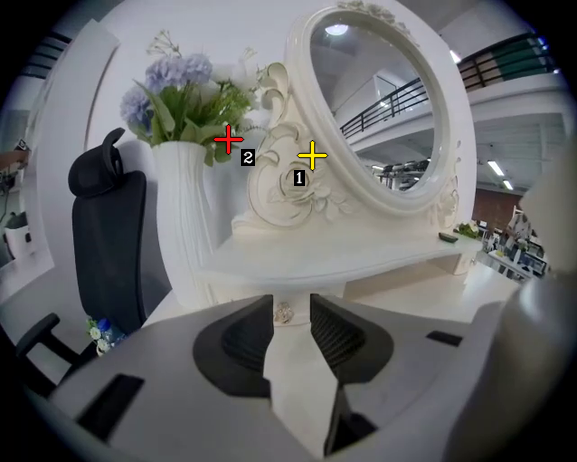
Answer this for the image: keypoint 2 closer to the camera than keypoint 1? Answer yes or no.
yes
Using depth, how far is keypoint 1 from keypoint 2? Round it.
roughly 6 inches
